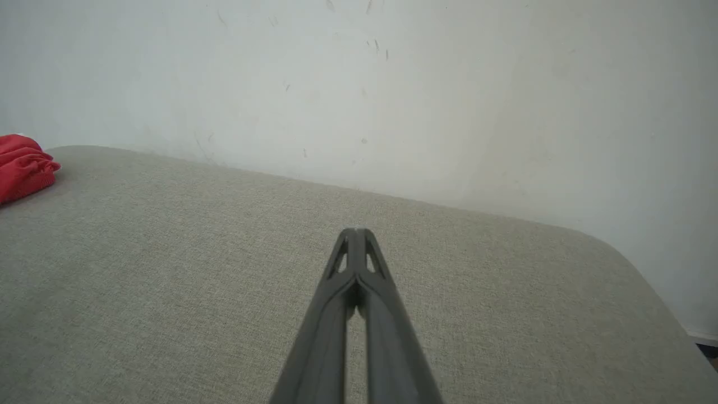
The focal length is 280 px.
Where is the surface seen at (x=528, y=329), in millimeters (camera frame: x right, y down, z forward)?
(161, 120, 253)

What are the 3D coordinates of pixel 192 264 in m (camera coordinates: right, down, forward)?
(-0.166, 0.065, 0.279)

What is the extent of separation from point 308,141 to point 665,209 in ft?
2.160

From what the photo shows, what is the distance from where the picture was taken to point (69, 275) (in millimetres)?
254

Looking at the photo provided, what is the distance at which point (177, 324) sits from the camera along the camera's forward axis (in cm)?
22.6

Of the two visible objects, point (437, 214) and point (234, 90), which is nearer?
point (437, 214)

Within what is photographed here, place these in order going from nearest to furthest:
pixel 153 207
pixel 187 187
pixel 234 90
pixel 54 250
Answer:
pixel 54 250 → pixel 153 207 → pixel 187 187 → pixel 234 90

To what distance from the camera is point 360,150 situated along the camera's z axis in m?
0.543

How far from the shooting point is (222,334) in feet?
0.733

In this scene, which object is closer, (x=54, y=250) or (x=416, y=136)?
(x=54, y=250)

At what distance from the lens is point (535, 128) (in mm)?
442

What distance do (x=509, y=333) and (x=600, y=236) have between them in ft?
1.384

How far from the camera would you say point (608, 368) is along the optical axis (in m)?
0.229

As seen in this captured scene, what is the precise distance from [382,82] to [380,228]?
25.8 cm

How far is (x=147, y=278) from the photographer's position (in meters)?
0.260

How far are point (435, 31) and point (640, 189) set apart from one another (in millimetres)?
436

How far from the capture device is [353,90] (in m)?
0.484
